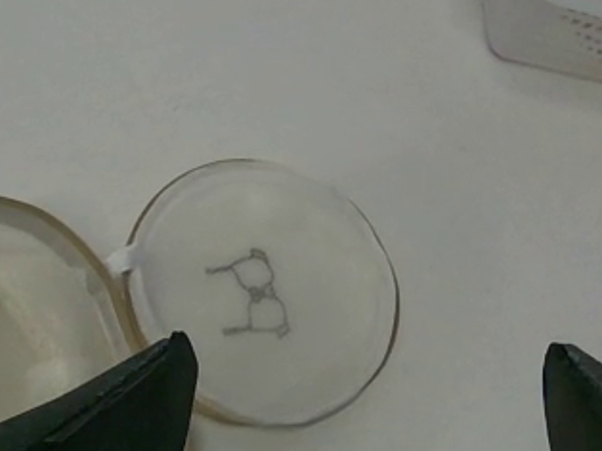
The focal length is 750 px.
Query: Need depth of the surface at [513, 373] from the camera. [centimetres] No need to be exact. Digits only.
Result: 46
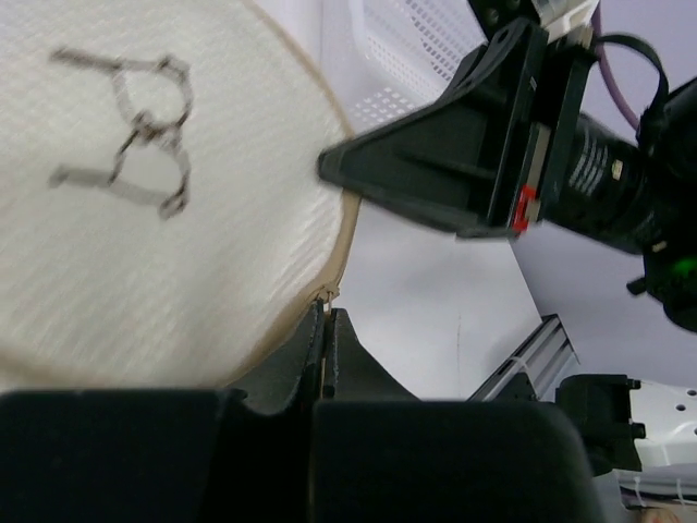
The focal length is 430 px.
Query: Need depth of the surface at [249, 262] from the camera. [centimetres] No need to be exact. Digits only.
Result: 15
